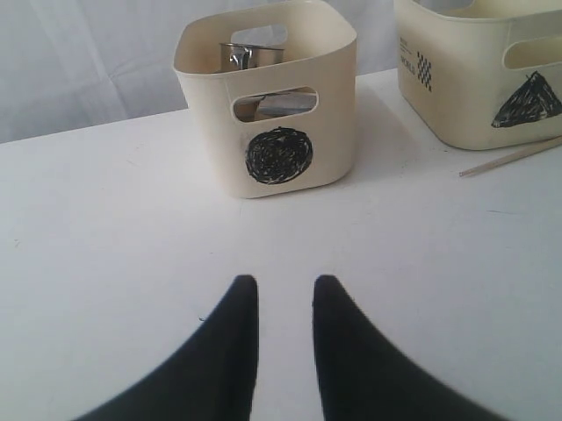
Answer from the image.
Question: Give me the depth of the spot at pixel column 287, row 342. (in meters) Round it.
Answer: 0.31m

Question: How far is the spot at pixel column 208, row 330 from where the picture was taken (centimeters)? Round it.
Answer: 9cm

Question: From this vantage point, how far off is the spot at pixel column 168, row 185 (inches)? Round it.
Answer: 21in

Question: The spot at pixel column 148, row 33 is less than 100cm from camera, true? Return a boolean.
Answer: true

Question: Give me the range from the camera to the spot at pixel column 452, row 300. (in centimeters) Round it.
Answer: 33cm

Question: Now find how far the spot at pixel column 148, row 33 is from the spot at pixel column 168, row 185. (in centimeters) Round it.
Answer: 30cm

